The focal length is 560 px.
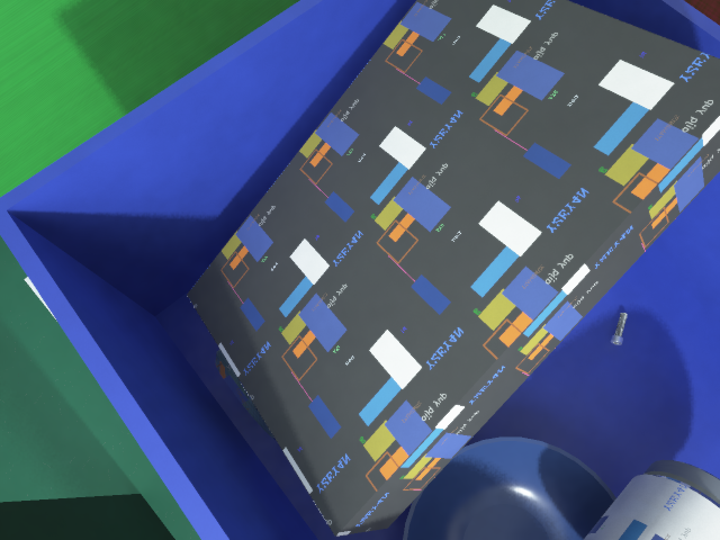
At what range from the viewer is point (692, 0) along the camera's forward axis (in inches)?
23.85

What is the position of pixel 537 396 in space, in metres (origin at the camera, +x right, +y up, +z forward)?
(0.151, -0.108, 0.475)

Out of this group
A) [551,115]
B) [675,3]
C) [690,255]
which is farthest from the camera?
[690,255]

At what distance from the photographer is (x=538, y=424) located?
1.533ft

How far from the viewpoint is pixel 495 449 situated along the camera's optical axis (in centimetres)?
42.7

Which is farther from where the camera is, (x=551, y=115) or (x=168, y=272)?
(x=168, y=272)

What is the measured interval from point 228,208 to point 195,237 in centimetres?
3.7

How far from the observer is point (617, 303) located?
50.1 centimetres

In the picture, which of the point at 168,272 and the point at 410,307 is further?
the point at 168,272

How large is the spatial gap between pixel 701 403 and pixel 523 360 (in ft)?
0.886

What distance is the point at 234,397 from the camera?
0.484 metres

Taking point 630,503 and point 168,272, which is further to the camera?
point 168,272

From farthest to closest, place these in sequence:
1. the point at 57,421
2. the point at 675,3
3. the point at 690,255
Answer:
1. the point at 57,421
2. the point at 690,255
3. the point at 675,3

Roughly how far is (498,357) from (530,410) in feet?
0.736

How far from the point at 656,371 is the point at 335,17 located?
15.24 inches

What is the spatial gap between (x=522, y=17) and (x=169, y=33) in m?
0.524

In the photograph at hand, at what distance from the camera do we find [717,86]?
256 millimetres

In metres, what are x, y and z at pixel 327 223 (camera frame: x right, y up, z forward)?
(-0.021, 0.030, 0.361)

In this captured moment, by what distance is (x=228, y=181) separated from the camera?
0.433 metres

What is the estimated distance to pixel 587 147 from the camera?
0.281 metres

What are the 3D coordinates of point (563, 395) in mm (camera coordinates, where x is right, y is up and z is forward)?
(173, -107, 475)

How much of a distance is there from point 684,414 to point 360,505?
1.056ft

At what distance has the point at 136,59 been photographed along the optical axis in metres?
0.692
